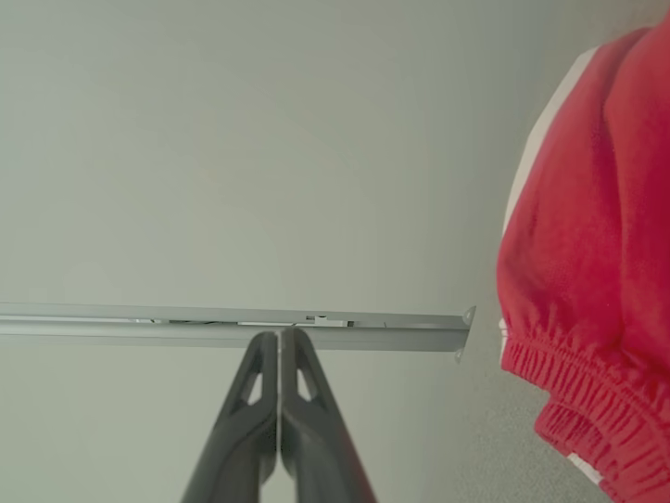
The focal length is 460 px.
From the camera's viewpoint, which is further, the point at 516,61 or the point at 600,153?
the point at 516,61

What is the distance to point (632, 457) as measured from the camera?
0.426 feet

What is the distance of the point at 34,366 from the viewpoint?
72.8cm

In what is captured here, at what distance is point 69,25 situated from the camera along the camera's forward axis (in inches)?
20.75

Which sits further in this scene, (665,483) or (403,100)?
(403,100)

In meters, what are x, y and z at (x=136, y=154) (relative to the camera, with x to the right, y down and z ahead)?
(-0.266, -0.130, 0.600)

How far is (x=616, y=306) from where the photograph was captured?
0.505ft

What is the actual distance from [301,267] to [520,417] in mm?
433

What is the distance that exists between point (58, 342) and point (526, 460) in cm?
72.1

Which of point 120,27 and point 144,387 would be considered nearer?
point 120,27

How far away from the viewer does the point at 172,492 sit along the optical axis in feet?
2.914

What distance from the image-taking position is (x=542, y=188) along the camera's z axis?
18.0cm

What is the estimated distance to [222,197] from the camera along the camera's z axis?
636mm

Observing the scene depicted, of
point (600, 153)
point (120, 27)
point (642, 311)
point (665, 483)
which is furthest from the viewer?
point (120, 27)

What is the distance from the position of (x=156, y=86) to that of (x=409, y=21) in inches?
12.13

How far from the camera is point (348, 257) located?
2.282 feet

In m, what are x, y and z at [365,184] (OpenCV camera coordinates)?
(0.038, -0.089, 0.646)

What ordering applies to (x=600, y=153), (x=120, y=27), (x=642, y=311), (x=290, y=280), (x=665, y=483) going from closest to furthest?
(x=665, y=483), (x=642, y=311), (x=600, y=153), (x=120, y=27), (x=290, y=280)

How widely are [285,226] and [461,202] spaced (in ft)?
0.807

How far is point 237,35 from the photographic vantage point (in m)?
0.551

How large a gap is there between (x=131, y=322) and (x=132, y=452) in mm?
314

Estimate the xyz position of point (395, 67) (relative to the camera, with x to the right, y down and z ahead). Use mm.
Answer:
(68, -217, 583)

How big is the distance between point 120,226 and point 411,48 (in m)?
0.449
